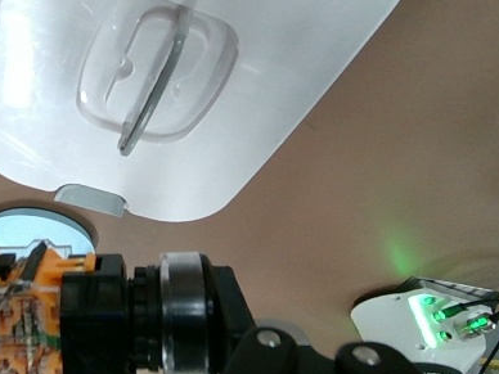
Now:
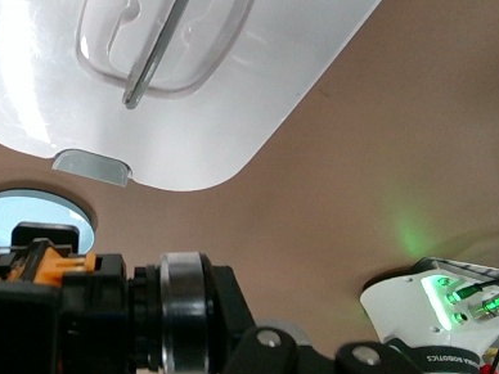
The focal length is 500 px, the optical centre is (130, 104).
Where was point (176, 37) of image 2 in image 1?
[166, 92]
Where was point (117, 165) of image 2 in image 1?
[114, 198]
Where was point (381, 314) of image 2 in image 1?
[370, 330]
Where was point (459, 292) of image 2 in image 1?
[445, 311]
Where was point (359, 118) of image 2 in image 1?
[345, 149]
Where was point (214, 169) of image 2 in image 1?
[203, 202]
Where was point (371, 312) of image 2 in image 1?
[360, 328]
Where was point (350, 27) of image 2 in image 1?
[322, 85]
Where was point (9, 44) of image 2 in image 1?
[17, 94]
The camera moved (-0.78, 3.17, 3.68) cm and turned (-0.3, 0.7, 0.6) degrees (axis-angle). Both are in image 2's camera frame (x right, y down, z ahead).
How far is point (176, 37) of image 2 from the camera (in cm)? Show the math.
Same point in image 1: (166, 92)
Lens distortion: small
With the camera's turn undone = (166, 92) rotated by (0.3, -0.7, -0.6) degrees = (160, 89)
Parallax in y = 89 − 37 = 52 px
Pixels from centre = 89 − 104 = -15 px
Depth = (focal length × move down − pixels from centre × move ahead) / parallax = (500 × 3.17 − (-15) × 3.68) / 52 = (1585 − (-55.2)) / 52 = 1640.2 / 52 = 31.5 cm
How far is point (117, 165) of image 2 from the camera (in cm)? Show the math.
Same point in image 1: (114, 198)
Lens distortion: small
With the camera's turn undone = (114, 198) rotated by (0.3, -0.7, -0.6) degrees = (109, 196)
Parallax in y = 196 − 165 = 31 px
Pixels from centre = 196 − 104 = 92 px
Depth = (focal length × move down − pixels from centre × move ahead) / parallax = (500 × 3.17 − 92 × 3.68) / 31 = (1585 − 338.56) / 31 = 1246.44 / 31 = 40.2 cm
